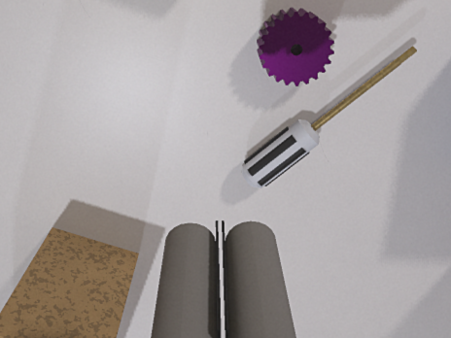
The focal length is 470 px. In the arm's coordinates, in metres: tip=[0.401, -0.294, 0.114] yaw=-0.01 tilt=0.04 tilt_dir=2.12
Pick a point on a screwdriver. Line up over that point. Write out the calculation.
Screwdriver: pixel (301, 136)
Going straight down, the gripper lands at: (220, 96)
Gap right in the image ≈ 0.042 m
Gap up in the image ≈ -0.018 m
Image right, in the arm's axes = (cos(yaw), sin(yaw)) = (cos(-0.01), sin(-0.01)) = (1.000, -0.010)
Image up, in the arm's axes = (-sin(yaw), cos(yaw)) = (0.010, 1.000)
Move = gap right × image right + gap up × image up = 0.042 × (1.000, -0.010) + (-0.018) × (0.010, 1.000) = (0.042, -0.018) m
Target = tip + move = (0.401, -0.294) + (0.042, -0.018) = (0.443, -0.312) m
Distance to move = √(0.042² + (-0.018)²) = 0.046 m
Lined up already (within 0.02 m)? 0.046 ≥ 0.02, so no
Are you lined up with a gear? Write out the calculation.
Gear: pixel (301, 54)
Going straight down, the gripper lands at: (220, 96)
Gap right in the image ≈ 0.041 m
Gap up in the image ≈ 0.025 m
Image right, in the arm's axes = (cos(yaw), sin(yaw)) = (cos(-0.01), sin(-0.01)) = (1.000, -0.010)
Image up, in the arm's axes = (-sin(yaw), cos(yaw)) = (0.010, 1.000)
Move = gap right × image right + gap up × image up = 0.041 × (1.000, -0.010) + 0.025 × (0.010, 1.000) = (0.041, 0.025) m
Target = tip + move = (0.401, -0.294) + (0.041, 0.025) = (0.442, -0.269) m
Distance to move = √(0.041² + 0.025²) = 0.048 m
Lined up (within 0.02 m)? 0.048 ≥ 0.02, so no
